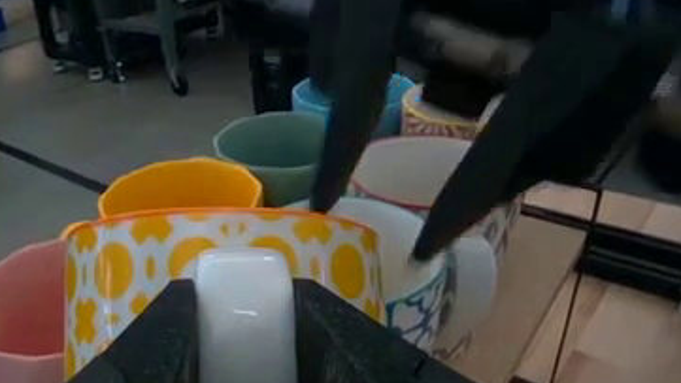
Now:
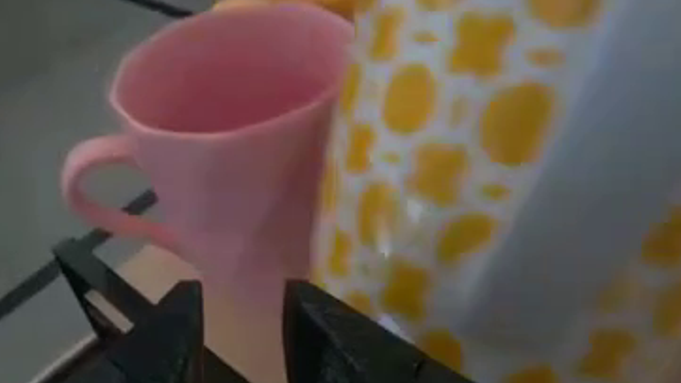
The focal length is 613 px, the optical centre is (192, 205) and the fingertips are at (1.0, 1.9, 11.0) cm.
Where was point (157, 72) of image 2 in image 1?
out of view
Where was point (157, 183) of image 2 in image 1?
out of view
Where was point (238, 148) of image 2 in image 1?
[50, 368]
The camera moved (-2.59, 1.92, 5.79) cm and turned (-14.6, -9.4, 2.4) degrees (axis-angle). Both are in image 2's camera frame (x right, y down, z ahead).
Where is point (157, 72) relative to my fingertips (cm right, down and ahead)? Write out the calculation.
Same point in image 1: out of view, so can't triangulate
Depth by eye ≈ 23.9 cm
Right of the camera = (x − centre x) × depth / focal length = (157 − 192) × 23.9 / 613 = -1.4 cm
Down from the camera = (y − centre y) × depth / focal length = (72 − 205) × 23.9 / 613 = -5.2 cm
Offset = (right, down, depth) − fingertips = (-1.4, -5.2, 23.9) − (1.0, 1.9, 11.0) = (-2.4, -7.1, 12.9) cm
Between the fingers? no
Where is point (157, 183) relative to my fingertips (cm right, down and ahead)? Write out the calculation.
Same point in image 1: out of view, so can't triangulate
Depth by eye ≈ 22.2 cm
Right of the camera = (x − centre x) × depth / focal length = (157 − 192) × 22.2 / 613 = -1.3 cm
Down from the camera = (y − centre y) × depth / focal length = (183 − 205) × 22.2 / 613 = -0.8 cm
Offset = (right, down, depth) − fingertips = (-1.3, -0.8, 22.2) − (1.0, 1.9, 11.0) = (-2.3, -2.7, 11.2) cm
Between the fingers? no
